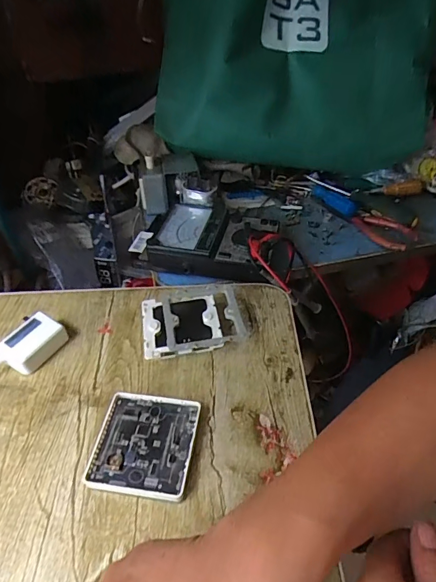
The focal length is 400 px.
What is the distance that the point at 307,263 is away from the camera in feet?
1.816

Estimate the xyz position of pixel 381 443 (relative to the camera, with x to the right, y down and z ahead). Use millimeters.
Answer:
(100, 93, 240)

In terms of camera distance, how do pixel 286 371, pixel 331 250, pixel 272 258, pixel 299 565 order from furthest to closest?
pixel 331 250
pixel 272 258
pixel 286 371
pixel 299 565

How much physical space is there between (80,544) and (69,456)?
0.245ft

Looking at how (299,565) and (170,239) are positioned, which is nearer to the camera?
(299,565)

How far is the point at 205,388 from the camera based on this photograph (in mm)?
407

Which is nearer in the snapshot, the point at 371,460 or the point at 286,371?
the point at 371,460

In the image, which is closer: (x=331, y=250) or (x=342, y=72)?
(x=331, y=250)

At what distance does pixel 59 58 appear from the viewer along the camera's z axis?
2.341 ft

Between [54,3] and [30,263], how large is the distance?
17.09 inches

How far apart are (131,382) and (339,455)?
242 mm

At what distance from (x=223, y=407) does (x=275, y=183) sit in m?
0.444

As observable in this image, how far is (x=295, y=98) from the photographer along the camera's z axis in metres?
0.745

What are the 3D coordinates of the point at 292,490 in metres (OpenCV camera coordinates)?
(0.044, 0.118, 0.234)

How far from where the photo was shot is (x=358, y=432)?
9.66 inches

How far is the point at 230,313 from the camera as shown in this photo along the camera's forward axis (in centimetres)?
43.9

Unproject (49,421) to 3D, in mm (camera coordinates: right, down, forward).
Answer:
(-165, 128, 388)

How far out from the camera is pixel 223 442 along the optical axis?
14.35 inches

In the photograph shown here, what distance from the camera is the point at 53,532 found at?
1.048ft

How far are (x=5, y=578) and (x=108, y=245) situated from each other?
624 mm

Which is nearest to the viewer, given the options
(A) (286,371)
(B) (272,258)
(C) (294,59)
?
(A) (286,371)

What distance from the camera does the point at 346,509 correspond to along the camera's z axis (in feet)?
0.698

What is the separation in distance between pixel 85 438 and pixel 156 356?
4.01 inches
